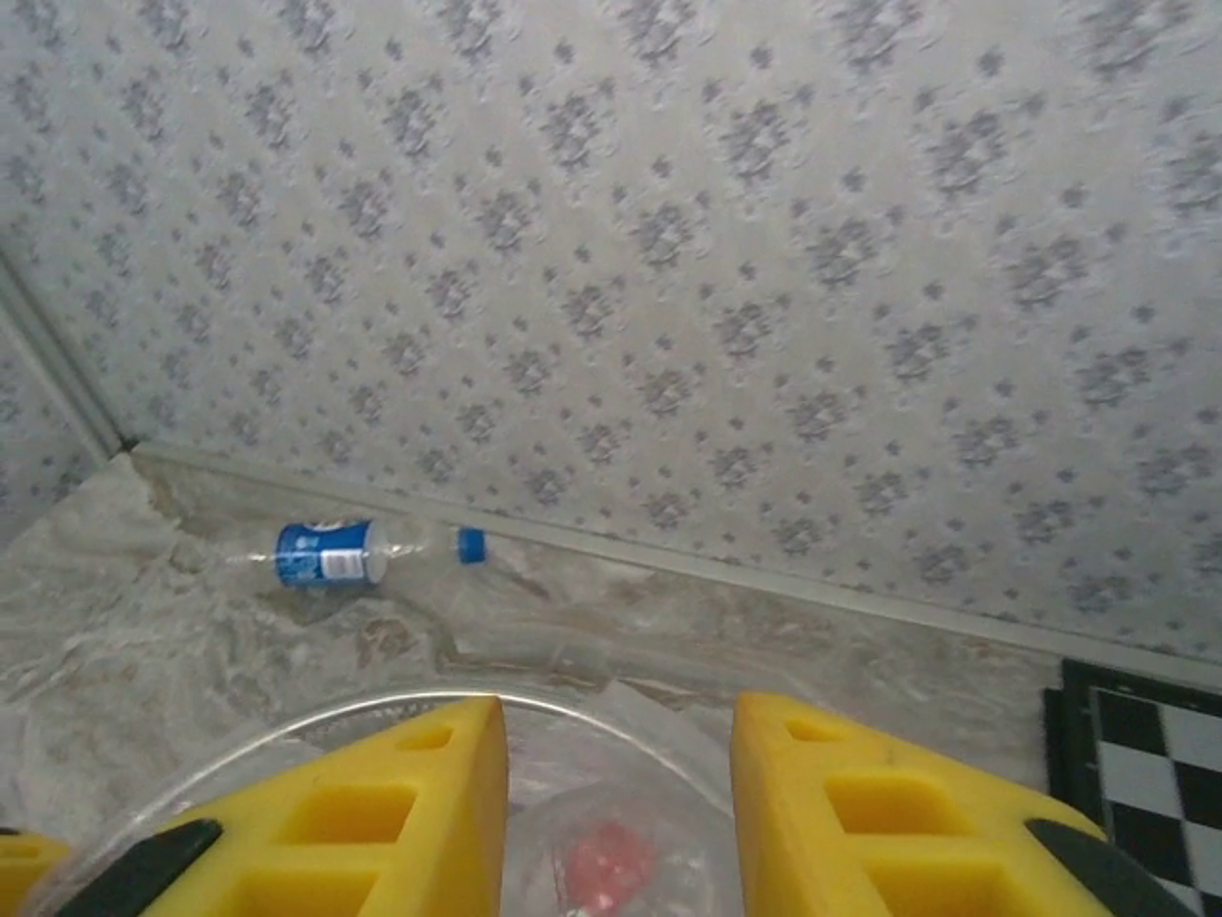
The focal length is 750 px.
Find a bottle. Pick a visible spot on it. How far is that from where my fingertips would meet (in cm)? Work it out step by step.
Where the fingertips would meet: at (622, 741), depth ≈ 9.3 cm
Bottle: at (298, 554), depth ≈ 62.5 cm
Forward = object depth - fingertip depth = 62.5 - 9.3 = 53.2 cm
Right of the fingertips ≈ -26.6 cm
Down from the fingertips ≈ 4.5 cm
Distance = √(forward² + right² + down²) = √(53.2² + (-26.6)² + 4.5²) = 59.6 cm
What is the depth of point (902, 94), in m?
0.40
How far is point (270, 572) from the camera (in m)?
0.68
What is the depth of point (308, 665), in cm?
60.7
